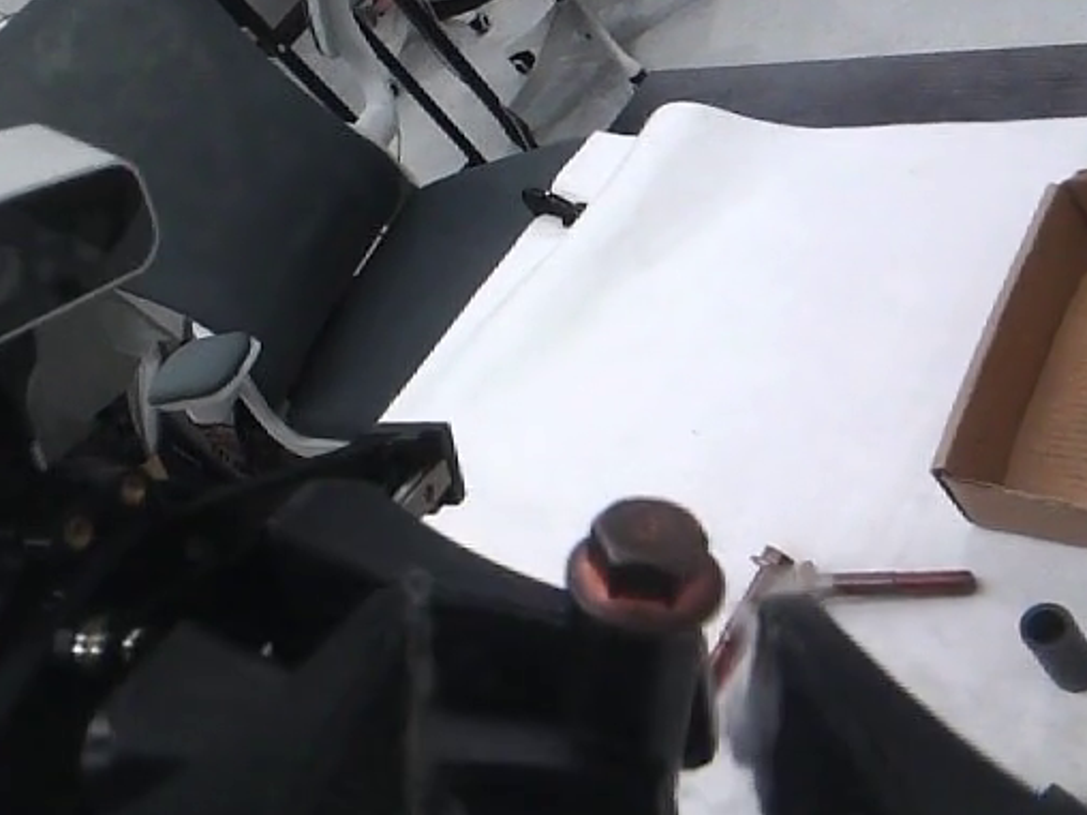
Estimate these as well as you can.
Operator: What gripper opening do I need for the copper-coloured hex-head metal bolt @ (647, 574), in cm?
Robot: 1.8
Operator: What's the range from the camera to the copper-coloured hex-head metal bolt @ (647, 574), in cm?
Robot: 12.0
